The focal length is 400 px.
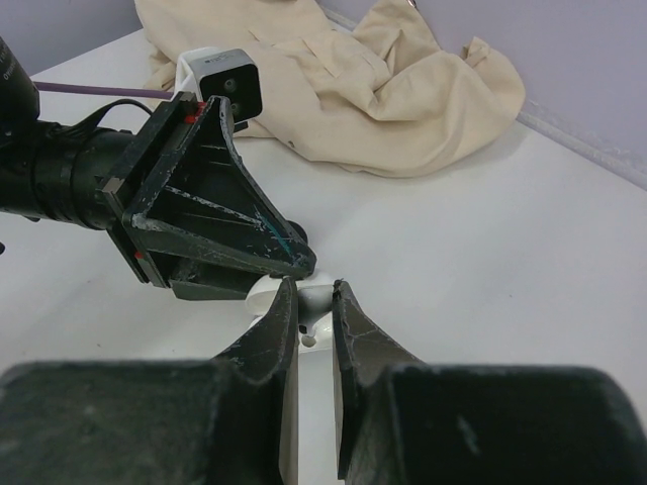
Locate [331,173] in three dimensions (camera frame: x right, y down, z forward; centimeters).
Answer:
(0.9, -8.3, 46.4)

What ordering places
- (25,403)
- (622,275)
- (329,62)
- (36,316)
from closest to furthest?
(25,403) < (36,316) < (622,275) < (329,62)

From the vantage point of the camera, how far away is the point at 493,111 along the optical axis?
437 mm

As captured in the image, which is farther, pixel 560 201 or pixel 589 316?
pixel 560 201

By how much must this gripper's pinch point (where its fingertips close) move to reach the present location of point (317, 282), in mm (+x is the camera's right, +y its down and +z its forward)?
(-1, 1, 28)

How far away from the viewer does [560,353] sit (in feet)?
1.177

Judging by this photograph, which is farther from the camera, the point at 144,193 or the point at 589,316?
the point at 589,316

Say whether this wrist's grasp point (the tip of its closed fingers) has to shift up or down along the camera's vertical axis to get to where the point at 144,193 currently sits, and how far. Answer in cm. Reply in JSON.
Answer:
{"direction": "up", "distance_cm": 4.0}

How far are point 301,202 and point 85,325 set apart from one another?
0.793 ft

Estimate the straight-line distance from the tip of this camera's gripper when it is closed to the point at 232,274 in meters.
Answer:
0.068

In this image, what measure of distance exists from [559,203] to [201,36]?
511 millimetres

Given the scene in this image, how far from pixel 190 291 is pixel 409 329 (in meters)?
0.224

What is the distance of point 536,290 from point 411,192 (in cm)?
16.6

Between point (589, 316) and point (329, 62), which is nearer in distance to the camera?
point (589, 316)

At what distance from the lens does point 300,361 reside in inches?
13.64

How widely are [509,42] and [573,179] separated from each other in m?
0.185

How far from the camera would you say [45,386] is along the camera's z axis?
0.033 m

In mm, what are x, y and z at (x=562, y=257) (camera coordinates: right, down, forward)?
(254, 14, 415)

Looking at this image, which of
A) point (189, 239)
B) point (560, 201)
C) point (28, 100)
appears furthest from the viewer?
point (560, 201)

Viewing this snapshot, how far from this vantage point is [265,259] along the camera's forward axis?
6.95 inches

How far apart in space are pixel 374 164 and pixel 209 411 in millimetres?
421

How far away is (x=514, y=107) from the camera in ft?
1.471

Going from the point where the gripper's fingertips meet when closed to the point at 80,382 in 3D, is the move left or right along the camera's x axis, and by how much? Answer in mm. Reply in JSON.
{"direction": "left", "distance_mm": 19}

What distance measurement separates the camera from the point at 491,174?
474 millimetres

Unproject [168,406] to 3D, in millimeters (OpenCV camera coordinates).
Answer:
(-13, 13, 32)

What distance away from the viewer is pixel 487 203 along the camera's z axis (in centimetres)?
45.0

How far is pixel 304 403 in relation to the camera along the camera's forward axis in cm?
32.7
